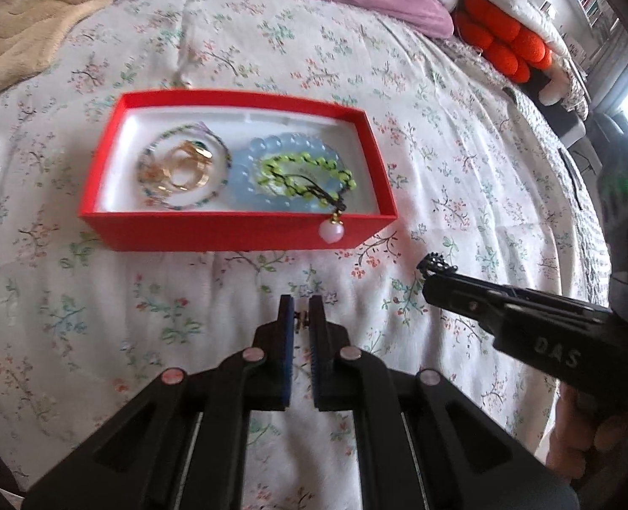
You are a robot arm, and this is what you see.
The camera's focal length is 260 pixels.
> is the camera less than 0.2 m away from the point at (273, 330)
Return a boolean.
true
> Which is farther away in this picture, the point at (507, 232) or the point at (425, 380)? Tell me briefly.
I think the point at (507, 232).
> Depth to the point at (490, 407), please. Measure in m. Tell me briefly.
The depth is 0.179 m.
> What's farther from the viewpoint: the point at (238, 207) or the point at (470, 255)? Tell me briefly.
The point at (470, 255), by depth.
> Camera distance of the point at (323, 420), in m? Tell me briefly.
The point at (323, 420) sits about 0.148 m away.
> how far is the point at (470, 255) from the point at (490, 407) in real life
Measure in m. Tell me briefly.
roughly 0.159 m
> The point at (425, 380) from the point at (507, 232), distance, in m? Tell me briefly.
They're about 0.302 m apart.
